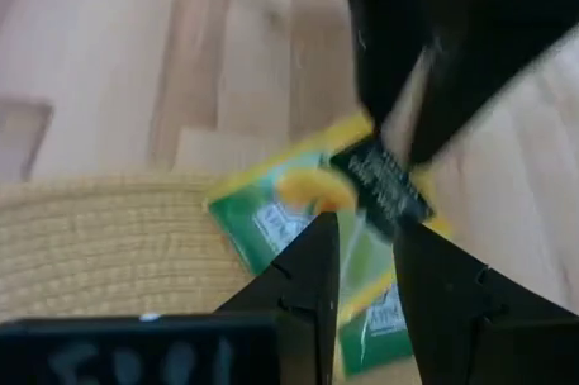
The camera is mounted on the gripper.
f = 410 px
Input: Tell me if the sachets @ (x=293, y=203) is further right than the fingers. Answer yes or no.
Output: No.
